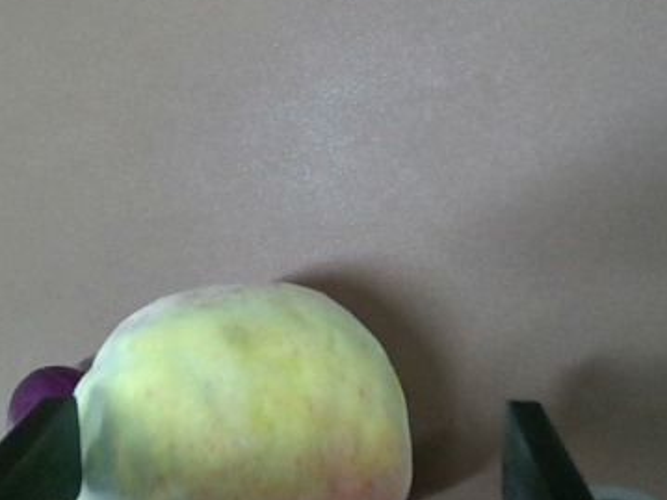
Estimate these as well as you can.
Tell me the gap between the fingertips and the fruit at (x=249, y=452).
2.0 centimetres
